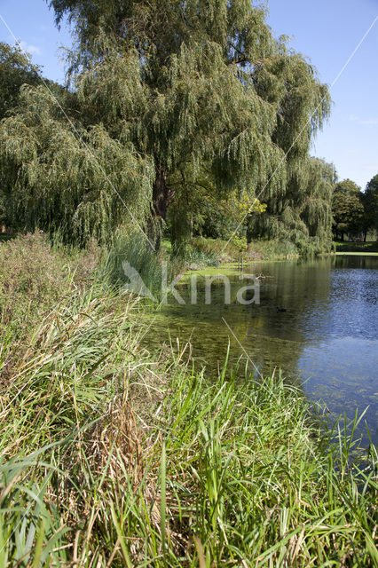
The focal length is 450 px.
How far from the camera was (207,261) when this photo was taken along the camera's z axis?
1838cm

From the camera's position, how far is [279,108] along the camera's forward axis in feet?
42.0

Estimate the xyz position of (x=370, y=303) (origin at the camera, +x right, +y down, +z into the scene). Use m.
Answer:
(4.08, 0.43, 10.12)

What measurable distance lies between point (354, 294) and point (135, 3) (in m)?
9.07

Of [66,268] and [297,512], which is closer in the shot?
[297,512]

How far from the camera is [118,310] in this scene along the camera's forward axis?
3576 millimetres

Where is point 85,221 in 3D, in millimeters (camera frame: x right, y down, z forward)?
(-1959, -1185, 8523)

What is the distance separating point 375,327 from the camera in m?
7.36

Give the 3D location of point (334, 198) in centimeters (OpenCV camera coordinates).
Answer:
(1688, -990, 5203)

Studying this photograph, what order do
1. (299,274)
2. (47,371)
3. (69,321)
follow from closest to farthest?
(47,371) < (69,321) < (299,274)

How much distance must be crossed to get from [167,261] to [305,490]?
8.19m

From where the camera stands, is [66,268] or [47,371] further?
[66,268]

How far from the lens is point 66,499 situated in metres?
1.78

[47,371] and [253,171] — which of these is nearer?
[47,371]

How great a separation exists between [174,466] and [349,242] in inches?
2161

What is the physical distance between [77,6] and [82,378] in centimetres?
1155

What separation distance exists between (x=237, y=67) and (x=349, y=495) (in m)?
11.3

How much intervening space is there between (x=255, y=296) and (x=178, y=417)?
857 centimetres

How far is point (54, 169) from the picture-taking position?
855 centimetres

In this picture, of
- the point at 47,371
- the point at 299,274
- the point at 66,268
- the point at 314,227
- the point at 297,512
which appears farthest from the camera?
the point at 314,227

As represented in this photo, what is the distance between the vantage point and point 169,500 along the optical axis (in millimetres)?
1931

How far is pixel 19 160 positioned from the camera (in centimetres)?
888

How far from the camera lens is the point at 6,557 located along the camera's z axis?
130 centimetres
